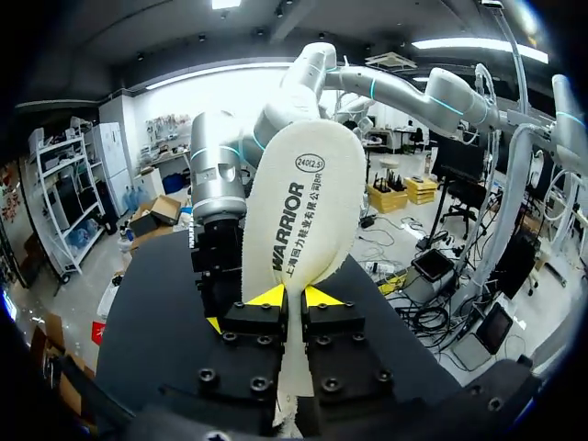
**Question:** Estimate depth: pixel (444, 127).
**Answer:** ~352 millimeters

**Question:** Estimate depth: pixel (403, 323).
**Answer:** ~284 millimeters

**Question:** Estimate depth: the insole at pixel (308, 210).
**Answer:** ~100 millimeters

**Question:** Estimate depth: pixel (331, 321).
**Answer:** ~71 millimeters

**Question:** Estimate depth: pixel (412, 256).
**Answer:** ~1474 millimeters

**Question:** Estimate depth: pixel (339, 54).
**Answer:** ~3309 millimeters

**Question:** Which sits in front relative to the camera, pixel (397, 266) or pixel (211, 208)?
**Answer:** Pixel (211, 208)

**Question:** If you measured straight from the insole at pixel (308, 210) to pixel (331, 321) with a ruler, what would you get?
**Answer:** ~55 millimeters

